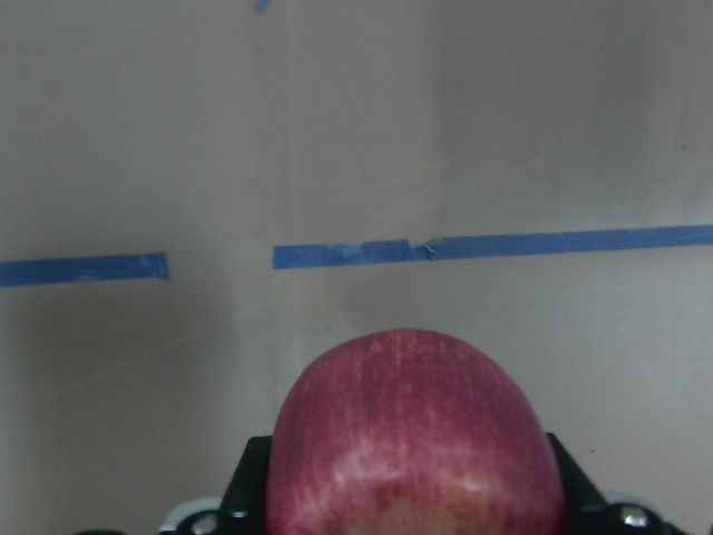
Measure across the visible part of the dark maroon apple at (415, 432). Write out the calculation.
Actual size ≈ 8.1 cm
Edge pixels: (274, 432), (543, 432)
Size in the image = 543 − 274 = 269 px
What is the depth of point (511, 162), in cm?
23.3
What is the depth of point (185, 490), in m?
0.228
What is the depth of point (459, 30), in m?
0.220
